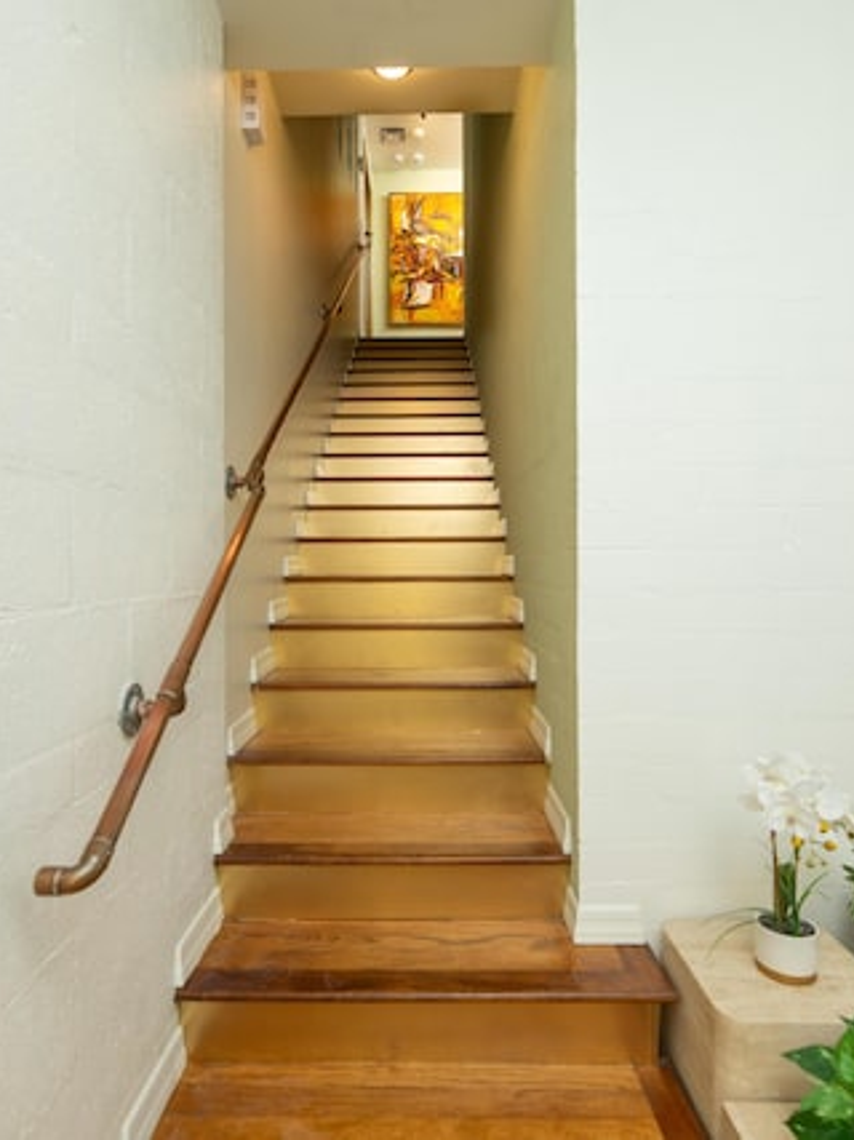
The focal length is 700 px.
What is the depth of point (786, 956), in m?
1.559
